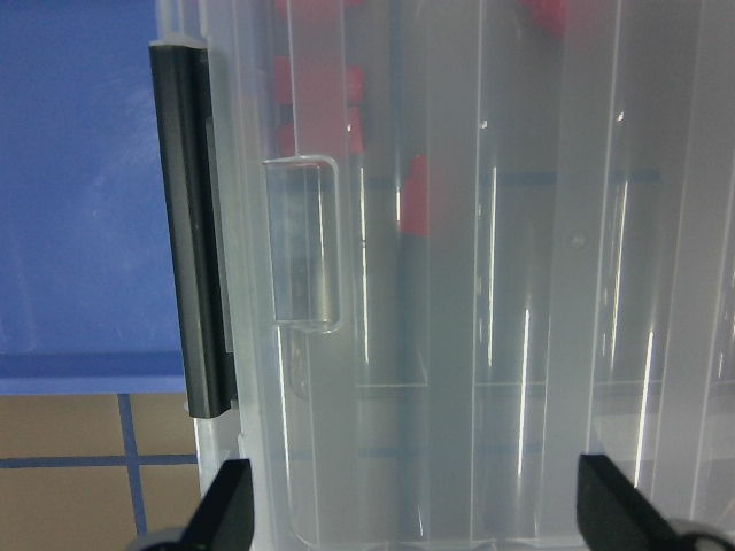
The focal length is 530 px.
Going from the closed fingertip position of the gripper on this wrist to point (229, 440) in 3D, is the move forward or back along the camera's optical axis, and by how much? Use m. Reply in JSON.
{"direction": "forward", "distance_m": 0.121}

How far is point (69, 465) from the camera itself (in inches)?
18.39

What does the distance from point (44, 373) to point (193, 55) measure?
31.9 centimetres

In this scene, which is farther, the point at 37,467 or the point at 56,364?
the point at 37,467

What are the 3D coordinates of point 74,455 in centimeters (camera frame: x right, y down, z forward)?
(-25.9, 15.5, 46.5)

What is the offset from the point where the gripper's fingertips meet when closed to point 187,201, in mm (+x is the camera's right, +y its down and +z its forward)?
(-95, -92, 80)

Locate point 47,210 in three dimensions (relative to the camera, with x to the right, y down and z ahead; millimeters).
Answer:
(-251, -52, 414)

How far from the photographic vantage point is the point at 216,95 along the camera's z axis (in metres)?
0.240

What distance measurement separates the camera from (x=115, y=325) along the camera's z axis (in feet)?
1.432

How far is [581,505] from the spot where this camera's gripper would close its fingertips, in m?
0.048

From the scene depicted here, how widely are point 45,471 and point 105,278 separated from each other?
7.49 inches

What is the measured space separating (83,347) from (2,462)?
0.447ft

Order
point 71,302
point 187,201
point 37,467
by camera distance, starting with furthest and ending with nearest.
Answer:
point 37,467
point 71,302
point 187,201

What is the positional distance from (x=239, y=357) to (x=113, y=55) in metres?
0.266

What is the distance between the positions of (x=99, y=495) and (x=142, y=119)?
12.98 inches

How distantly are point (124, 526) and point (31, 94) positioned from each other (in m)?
0.374

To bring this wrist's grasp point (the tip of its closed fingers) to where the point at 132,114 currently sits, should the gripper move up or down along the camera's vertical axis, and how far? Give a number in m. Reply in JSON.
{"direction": "up", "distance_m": 0.180}

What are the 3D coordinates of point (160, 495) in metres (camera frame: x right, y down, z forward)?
(-0.188, 0.195, 0.475)

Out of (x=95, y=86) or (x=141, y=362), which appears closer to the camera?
(x=95, y=86)

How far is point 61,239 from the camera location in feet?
1.374

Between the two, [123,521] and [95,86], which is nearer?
[95,86]

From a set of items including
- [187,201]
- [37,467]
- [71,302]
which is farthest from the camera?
[37,467]

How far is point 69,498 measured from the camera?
475mm

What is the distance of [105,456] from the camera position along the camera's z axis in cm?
46.5

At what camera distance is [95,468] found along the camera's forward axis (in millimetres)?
468

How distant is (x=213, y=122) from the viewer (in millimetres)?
241

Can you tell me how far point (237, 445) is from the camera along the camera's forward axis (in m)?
0.287
